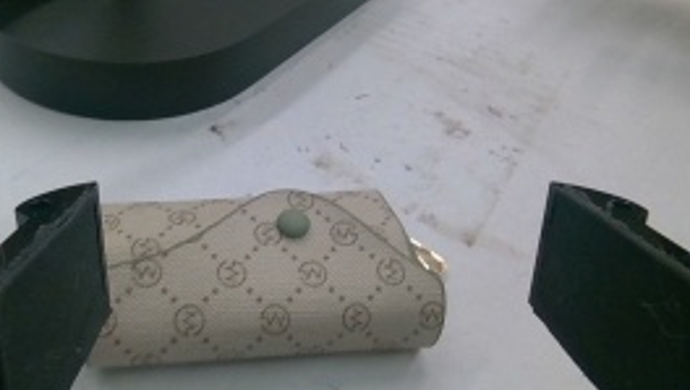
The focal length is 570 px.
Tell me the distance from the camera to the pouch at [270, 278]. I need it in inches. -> 6.5 inches
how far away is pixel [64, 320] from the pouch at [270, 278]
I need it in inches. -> 3.5 inches
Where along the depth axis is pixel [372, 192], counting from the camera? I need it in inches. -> 8.4 inches
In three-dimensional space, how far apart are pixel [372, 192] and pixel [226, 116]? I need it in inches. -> 3.6 inches
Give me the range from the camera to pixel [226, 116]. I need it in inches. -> 10.4 inches
